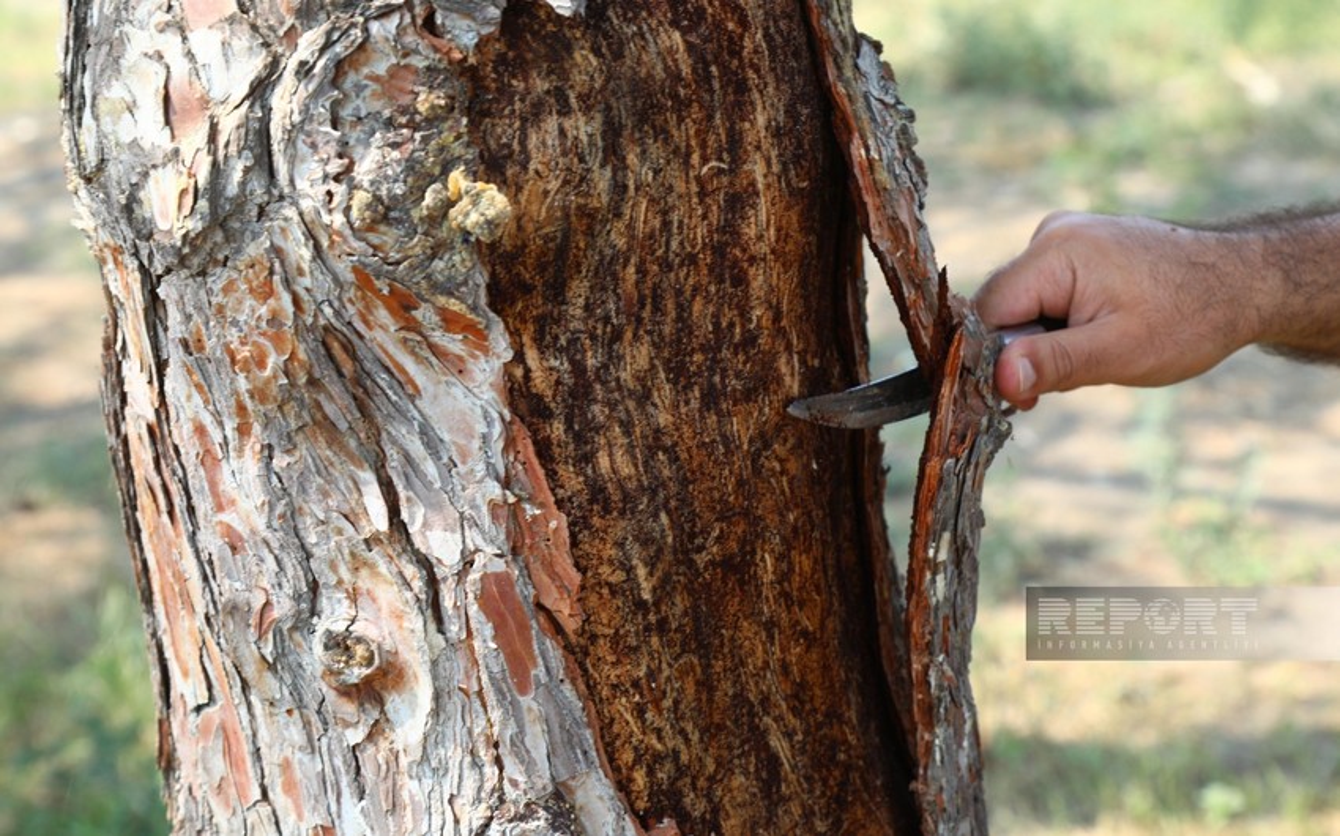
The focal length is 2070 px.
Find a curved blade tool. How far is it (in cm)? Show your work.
Location: (891, 391)
Edges: (796, 417), (1064, 325)
Size in pixels = sqrt((1064 - 796)^2 + (417 - 325)^2) = 283 px
Actual size: about 10.5 cm
Depth = focal length * actual size / size in pixels = 2070 * 10.5 / 283 = 76.8 cm
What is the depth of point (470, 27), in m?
0.673
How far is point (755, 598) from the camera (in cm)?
77.0
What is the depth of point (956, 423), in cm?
76.1
